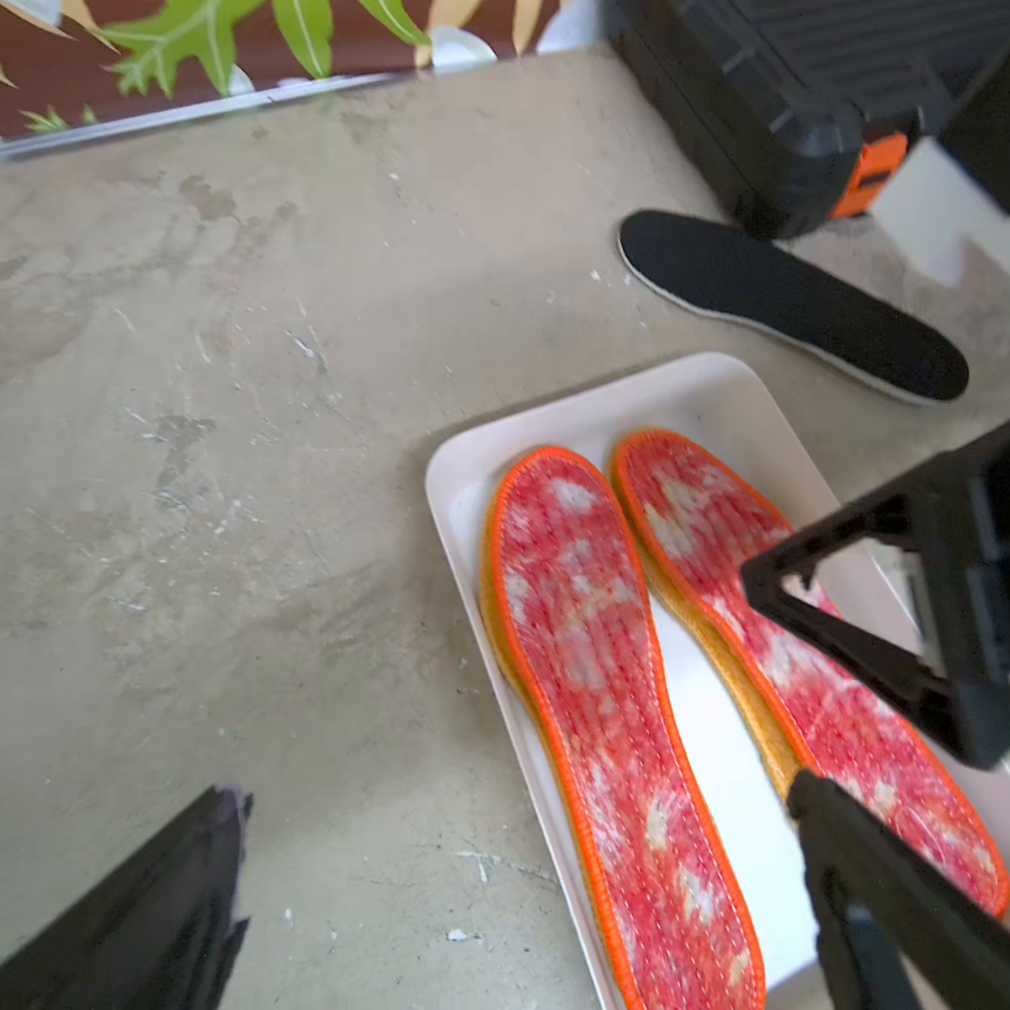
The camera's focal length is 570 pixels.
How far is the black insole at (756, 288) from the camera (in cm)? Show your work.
Real span ≈ 24.5 cm
Edge pixels: (616, 229), (969, 378)
Apparent span = √((969 − 616)² + (378 − 229)²) = 383 px
Distance = focal length × real span / apparent span = 570 × 24.5 / 383 = 36.5 cm
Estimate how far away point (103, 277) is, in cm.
35.4
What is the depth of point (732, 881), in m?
0.229
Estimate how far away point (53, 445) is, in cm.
30.6
